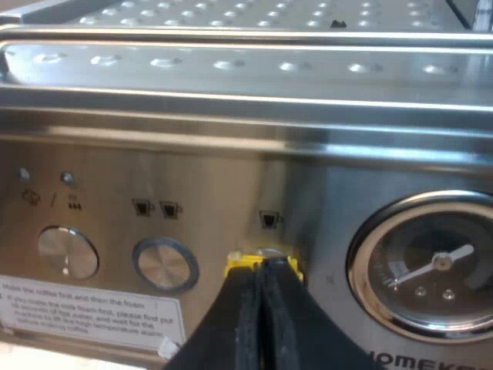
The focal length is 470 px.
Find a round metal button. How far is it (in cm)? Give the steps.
Position in the image: (65, 248)
Opposite edges: (45, 229), (92, 274)
Span in the image = sqrt((92 - 45)**2 + (274 - 229)**2) = 65 px
Physical span ~ 2.0 cm
Distance from the camera = focal length * physical span / span in the image = 470 * 2.0 / 65 = 14.5 cm
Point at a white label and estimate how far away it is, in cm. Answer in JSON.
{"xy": [96, 315], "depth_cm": 15.5}
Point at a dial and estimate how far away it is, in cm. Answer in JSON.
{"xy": [420, 266], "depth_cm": 12.4}
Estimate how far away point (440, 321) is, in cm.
13.0
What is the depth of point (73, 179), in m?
0.129
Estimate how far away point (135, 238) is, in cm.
13.5
